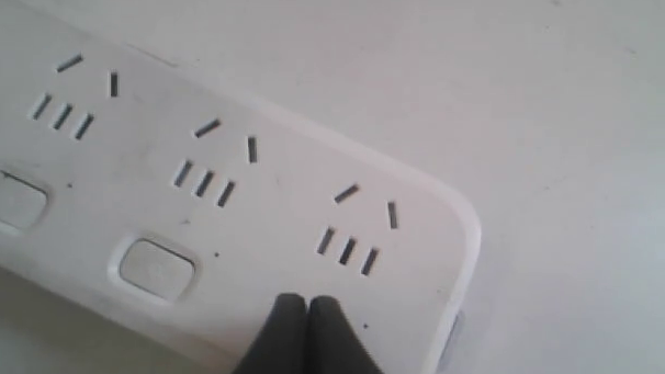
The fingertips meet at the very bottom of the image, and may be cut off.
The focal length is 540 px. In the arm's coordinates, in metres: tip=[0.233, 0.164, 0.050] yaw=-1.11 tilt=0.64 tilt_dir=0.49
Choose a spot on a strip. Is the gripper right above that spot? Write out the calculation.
Strip: at (226, 193)
Where the gripper would land: (310, 367)
Offset right in the image ≈ -0.022 m
Offset up in the image ≈ 0.042 m
Image right, in the arm's axes = (cos(yaw), sin(yaw)) = (cos(-1.11), sin(-1.11)) = (0.445, -0.896)
Image up, in the arm's axes = (-sin(yaw), cos(yaw)) = (0.896, 0.445)
Move = offset right × image right + offset up × image up = -0.022 × (0.445, -0.896) + 0.042 × (0.896, 0.445) = (0.028, 0.038) m
New position = tip + move = (0.233, 0.164) + (0.028, 0.038) = (0.261, 0.202) m
Distance to move = √(0.028² + 0.038²) = 0.047 m
Lined up (within 0.02 m)? 0.047 ≥ 0.02, so no
